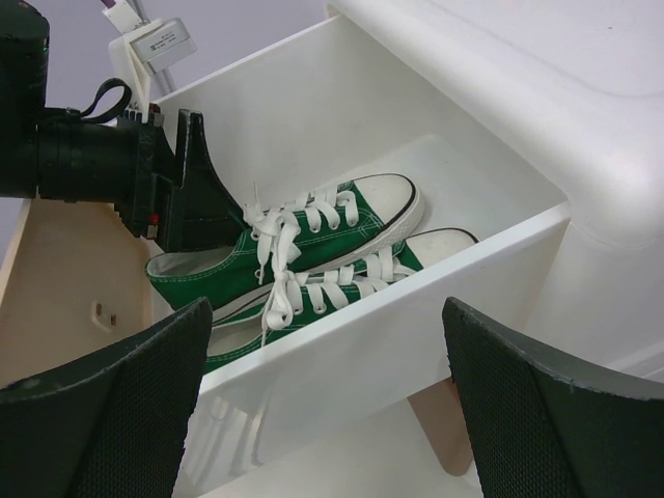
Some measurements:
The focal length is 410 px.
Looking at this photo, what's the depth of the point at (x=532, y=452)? 82 mm
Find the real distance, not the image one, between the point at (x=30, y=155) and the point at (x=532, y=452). 293 mm
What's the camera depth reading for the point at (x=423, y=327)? 194 mm
